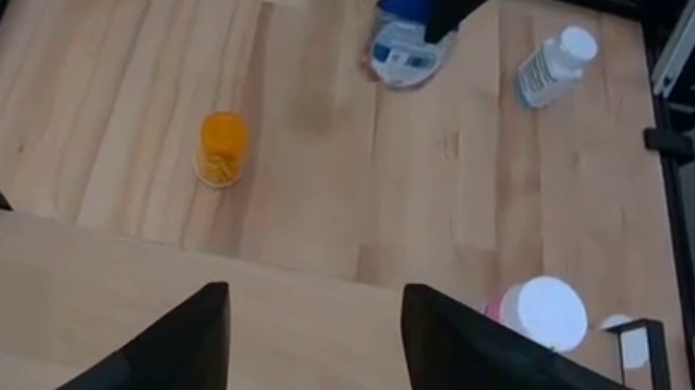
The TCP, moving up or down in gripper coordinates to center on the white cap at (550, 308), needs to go 83 mm down.
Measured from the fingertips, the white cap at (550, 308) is 215 mm away.
